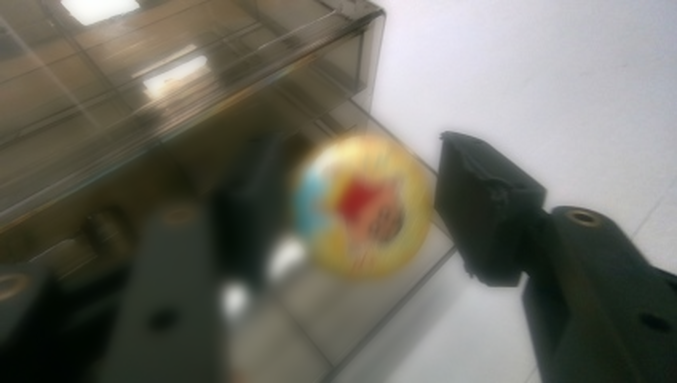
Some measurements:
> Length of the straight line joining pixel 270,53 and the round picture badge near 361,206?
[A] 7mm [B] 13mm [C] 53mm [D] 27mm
[C] 53mm
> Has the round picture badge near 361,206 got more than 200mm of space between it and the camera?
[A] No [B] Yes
[A] No
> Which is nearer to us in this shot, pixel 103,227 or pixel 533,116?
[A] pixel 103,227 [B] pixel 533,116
[A] pixel 103,227
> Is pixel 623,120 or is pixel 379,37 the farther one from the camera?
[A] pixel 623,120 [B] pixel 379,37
[A] pixel 623,120
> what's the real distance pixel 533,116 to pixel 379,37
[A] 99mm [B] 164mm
[B] 164mm
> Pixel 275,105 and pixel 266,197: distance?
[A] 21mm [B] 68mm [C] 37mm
[C] 37mm
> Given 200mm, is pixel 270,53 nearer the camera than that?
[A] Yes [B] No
[A] Yes
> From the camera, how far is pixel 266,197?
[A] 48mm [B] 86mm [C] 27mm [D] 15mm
[B] 86mm
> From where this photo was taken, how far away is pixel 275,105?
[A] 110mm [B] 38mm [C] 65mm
[A] 110mm
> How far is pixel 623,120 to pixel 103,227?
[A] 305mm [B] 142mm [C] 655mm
[A] 305mm
